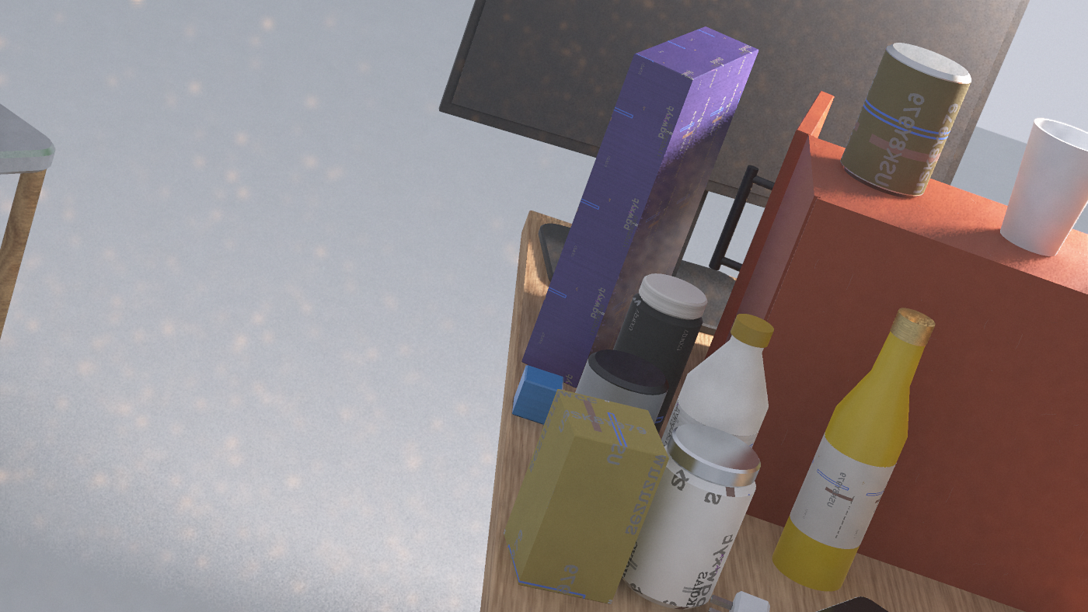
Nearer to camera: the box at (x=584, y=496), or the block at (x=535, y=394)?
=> The box.
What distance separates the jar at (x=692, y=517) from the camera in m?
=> Approximately 1.65m.
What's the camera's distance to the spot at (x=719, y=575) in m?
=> Approximately 1.69m.
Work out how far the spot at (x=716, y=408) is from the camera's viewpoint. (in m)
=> Approximately 1.70m.
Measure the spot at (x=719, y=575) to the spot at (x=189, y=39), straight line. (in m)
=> Approximately 3.30m.
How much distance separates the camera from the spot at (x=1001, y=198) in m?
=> Approximately 5.82m.
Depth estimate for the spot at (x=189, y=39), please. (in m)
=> Approximately 4.77m.
